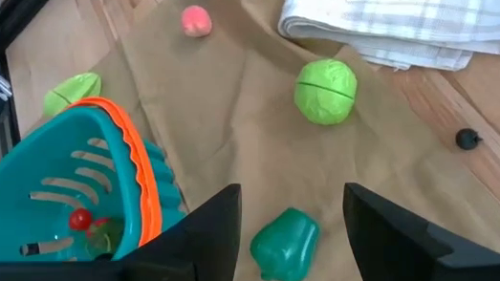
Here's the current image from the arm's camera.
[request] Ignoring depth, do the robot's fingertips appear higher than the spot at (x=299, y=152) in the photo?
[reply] No.
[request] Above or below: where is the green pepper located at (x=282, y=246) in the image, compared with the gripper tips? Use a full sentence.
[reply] The green pepper located at (x=282, y=246) appears below the gripper tips in the image.
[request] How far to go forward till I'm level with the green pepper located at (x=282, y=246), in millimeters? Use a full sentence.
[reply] To be level with the green pepper located at (x=282, y=246), the gripper must still advance 89 mm.
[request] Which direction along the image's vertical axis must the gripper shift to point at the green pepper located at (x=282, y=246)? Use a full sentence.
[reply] To line up on the green pepper located at (x=282, y=246), the camera view shows the gripper should go down.
